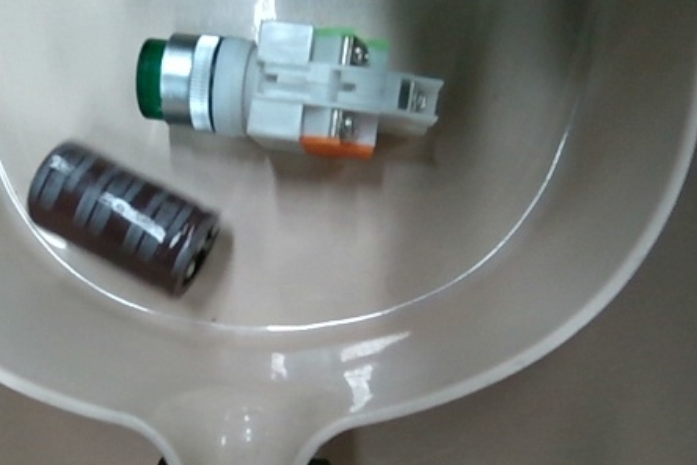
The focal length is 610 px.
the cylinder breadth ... 0.029 m
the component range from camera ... 0.180 m
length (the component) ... 0.091 m
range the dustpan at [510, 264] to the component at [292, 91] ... 0.086 m
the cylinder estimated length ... 0.060 m
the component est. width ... 0.036 m
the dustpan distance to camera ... 0.190 m
